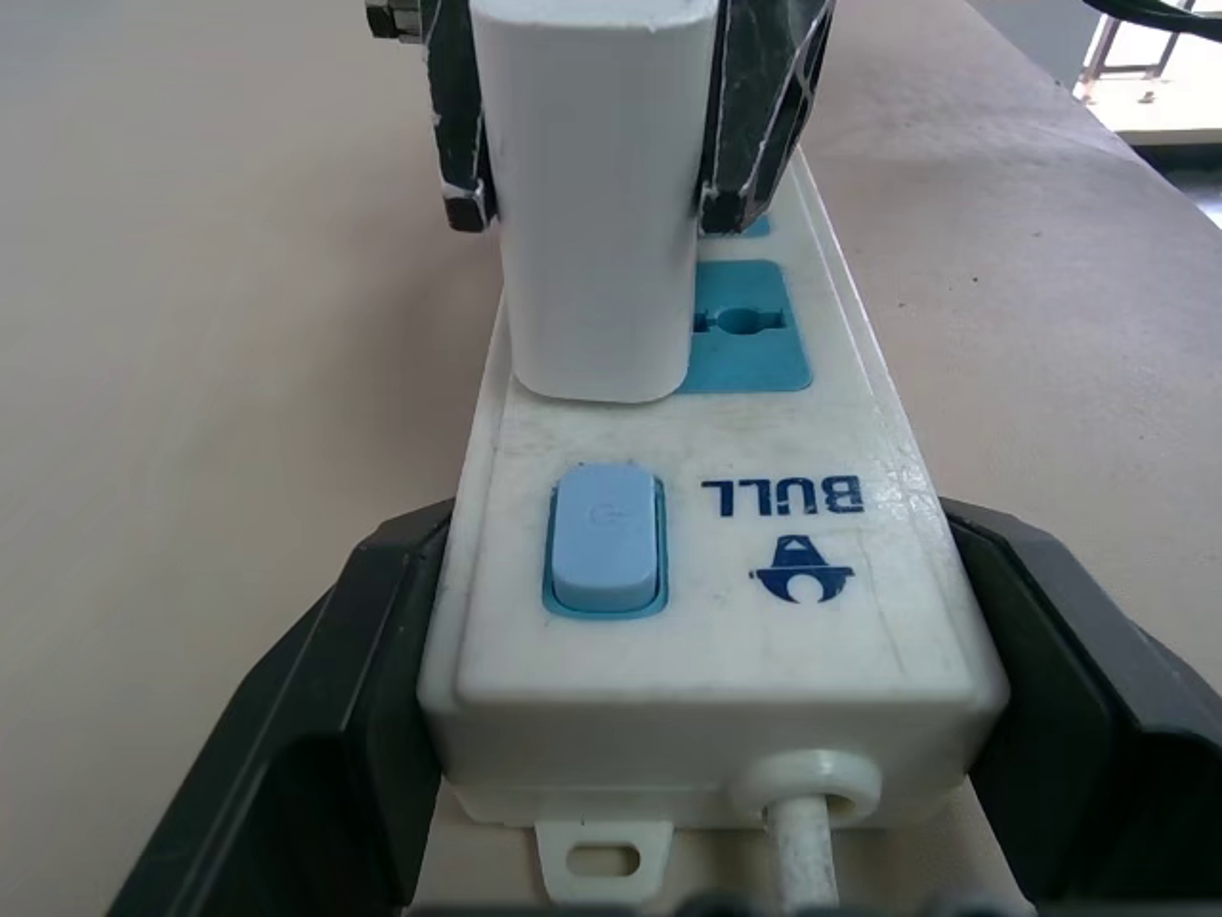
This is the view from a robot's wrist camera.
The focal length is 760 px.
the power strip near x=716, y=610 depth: 7.9 cm.
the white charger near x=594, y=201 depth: 7.9 cm.
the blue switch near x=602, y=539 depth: 8.2 cm.
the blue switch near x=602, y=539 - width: 1.2 cm.
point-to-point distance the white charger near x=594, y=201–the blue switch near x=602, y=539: 3.6 cm.
